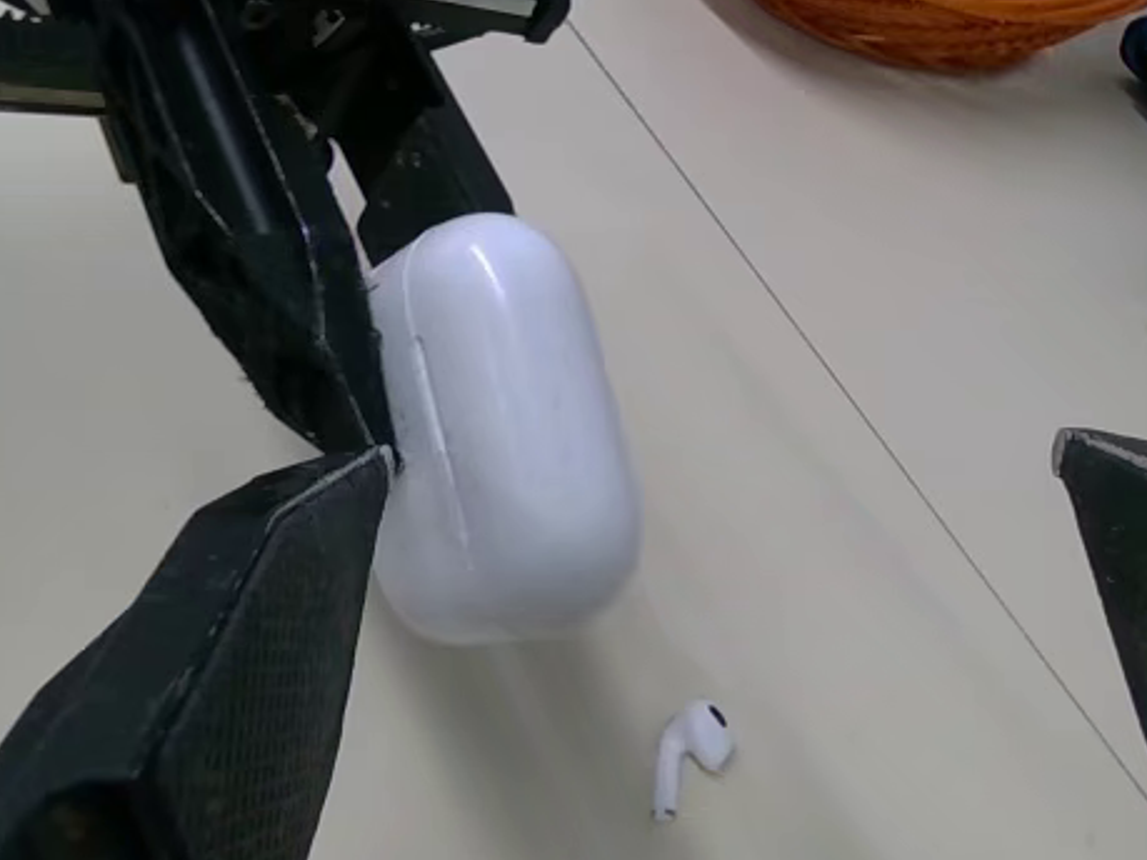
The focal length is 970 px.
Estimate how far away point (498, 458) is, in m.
0.112
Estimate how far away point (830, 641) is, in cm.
28.6
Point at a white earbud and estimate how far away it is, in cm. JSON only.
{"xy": [698, 733], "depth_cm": 25.6}
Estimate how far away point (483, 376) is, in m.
0.115
